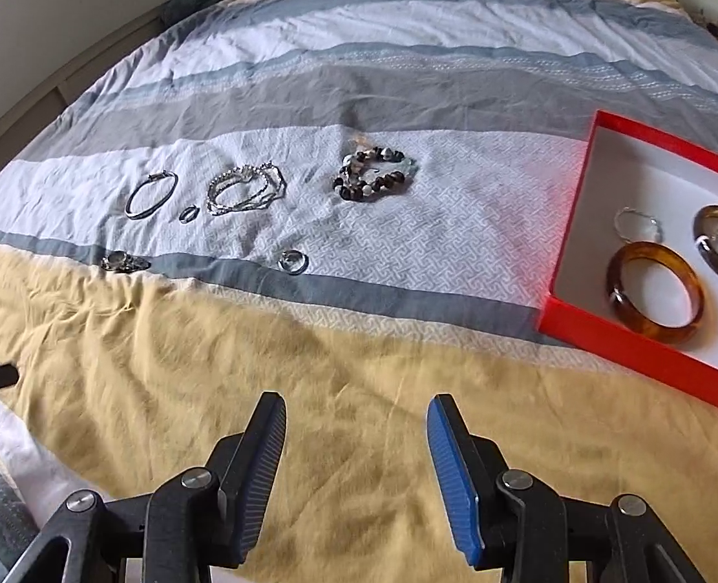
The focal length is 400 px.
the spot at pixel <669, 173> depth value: 255 mm
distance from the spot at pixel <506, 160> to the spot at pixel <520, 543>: 307 mm
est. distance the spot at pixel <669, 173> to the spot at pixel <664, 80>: 267 mm
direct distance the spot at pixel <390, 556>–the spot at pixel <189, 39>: 1294 mm
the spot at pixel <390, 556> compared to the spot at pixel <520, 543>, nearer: the spot at pixel <520, 543>
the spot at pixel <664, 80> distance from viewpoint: 368 mm
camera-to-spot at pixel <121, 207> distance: 384 mm
